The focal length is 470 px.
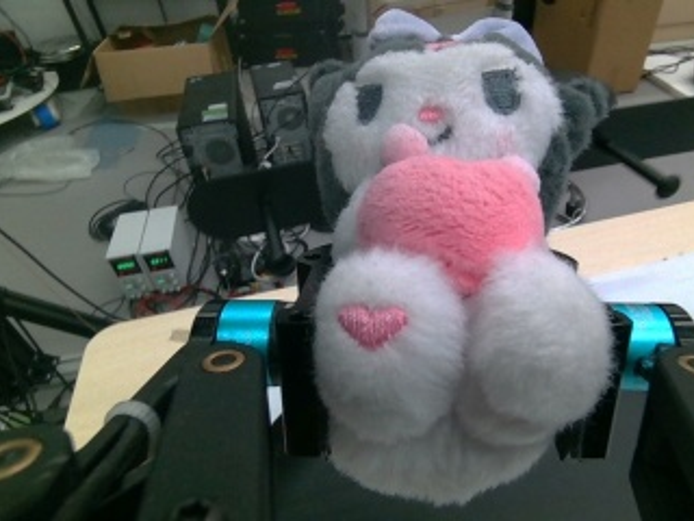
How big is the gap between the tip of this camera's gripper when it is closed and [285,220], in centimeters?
7.6

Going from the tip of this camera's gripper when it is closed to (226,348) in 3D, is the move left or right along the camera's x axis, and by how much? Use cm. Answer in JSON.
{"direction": "left", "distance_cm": 3.8}

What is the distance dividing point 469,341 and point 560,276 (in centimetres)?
1.5

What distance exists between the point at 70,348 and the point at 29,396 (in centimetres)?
22.8

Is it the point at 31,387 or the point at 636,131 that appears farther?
the point at 31,387

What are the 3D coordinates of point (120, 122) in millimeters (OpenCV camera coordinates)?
(-1064, -652, 2311)

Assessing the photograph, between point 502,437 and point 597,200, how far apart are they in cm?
185.2

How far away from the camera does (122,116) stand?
235.9 cm

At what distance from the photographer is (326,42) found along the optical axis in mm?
2600

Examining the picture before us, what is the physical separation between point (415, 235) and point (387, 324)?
1.3 centimetres

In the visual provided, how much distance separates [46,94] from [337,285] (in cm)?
268.8

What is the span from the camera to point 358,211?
70 mm

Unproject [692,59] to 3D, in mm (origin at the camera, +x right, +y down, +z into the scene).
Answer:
(1789, -1041, 2275)

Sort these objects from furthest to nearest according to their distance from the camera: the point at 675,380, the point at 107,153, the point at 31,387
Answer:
the point at 107,153 → the point at 31,387 → the point at 675,380

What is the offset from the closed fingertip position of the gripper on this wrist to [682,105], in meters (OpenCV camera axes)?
(0.114, -0.069, 0.063)

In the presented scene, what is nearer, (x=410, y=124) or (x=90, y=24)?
(x=410, y=124)

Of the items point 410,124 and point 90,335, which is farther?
point 90,335

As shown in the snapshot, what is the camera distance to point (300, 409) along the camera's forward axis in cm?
8.4

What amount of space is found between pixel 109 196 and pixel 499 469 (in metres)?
2.002

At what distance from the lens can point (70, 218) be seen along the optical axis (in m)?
1.742

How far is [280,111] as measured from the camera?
152.7cm

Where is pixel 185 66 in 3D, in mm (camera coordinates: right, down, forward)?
(-709, -859, 2140)

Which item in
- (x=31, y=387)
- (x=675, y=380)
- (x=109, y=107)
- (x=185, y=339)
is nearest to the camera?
(x=675, y=380)

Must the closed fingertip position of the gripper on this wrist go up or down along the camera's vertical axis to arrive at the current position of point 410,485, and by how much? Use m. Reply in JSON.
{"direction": "down", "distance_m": 0.026}

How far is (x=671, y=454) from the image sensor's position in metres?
0.062

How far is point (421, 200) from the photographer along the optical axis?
0.064 meters

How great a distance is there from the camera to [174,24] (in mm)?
2326
